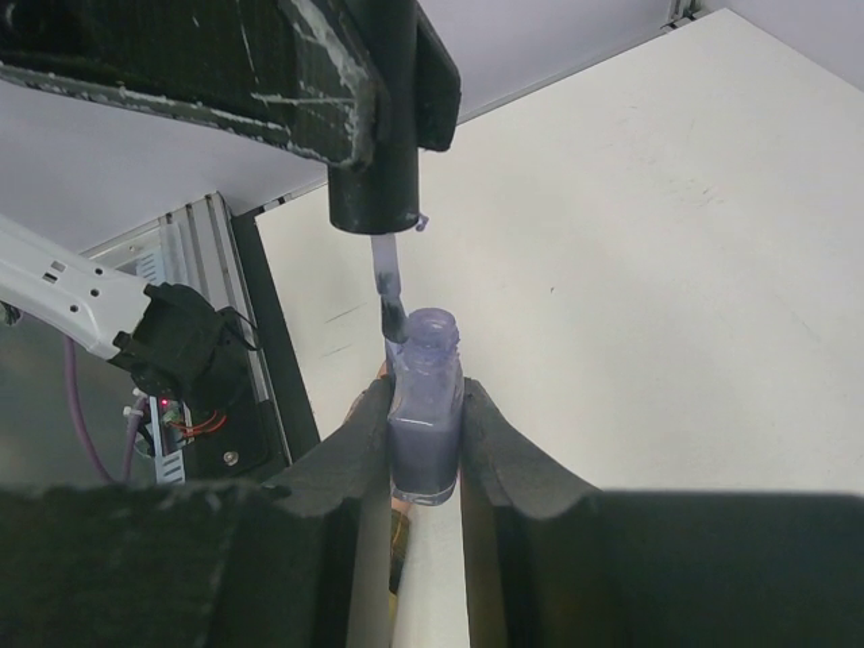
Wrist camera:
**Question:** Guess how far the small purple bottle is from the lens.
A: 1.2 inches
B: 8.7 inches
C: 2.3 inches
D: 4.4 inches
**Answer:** D

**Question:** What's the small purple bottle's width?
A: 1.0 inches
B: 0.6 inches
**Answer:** B

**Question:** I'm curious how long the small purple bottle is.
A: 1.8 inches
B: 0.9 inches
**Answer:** A

